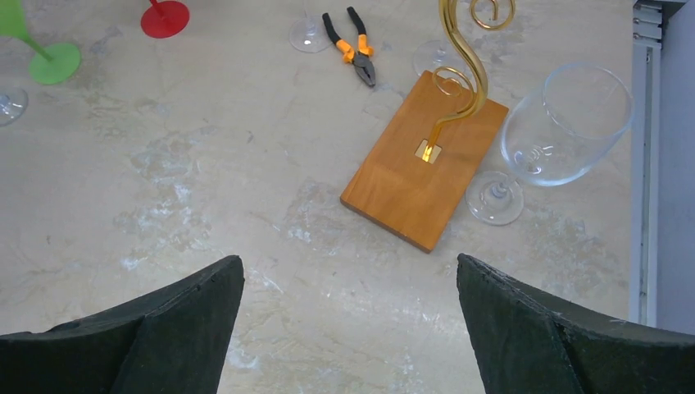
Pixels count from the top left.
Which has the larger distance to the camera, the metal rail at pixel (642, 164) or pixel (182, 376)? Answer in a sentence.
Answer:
Of the metal rail at pixel (642, 164) and pixel (182, 376), the one with the larger depth is the metal rail at pixel (642, 164).
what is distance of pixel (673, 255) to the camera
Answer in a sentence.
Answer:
Pixel (673, 255) is at a depth of 0.404 m.
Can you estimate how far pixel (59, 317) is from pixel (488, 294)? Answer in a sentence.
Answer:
From pixel (488, 294) to pixel (59, 317) it is 0.482 m.
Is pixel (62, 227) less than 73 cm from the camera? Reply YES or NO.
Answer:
YES
